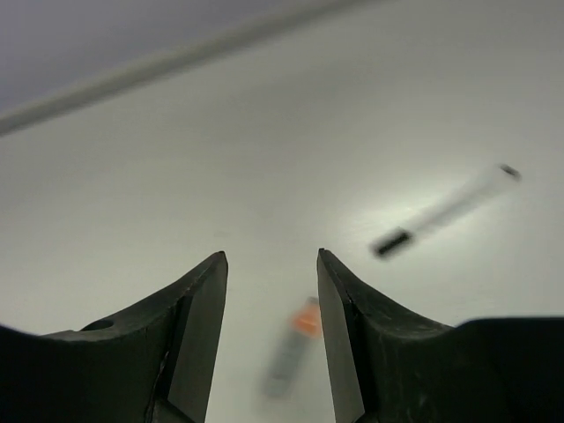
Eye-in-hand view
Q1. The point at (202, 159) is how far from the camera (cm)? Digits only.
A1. 34.7

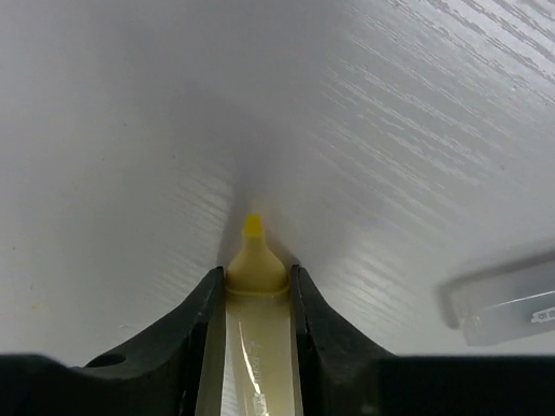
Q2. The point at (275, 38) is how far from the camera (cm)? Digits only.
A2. 11.8

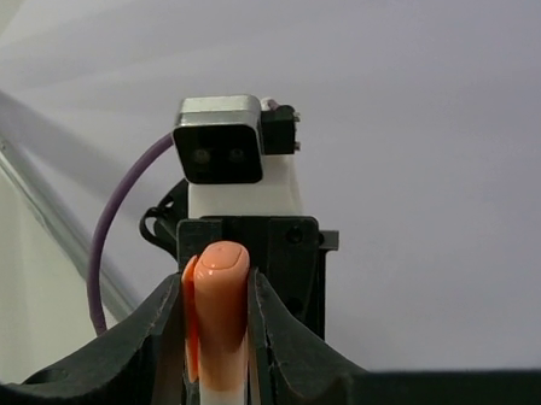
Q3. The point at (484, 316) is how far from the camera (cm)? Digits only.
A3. 64.6

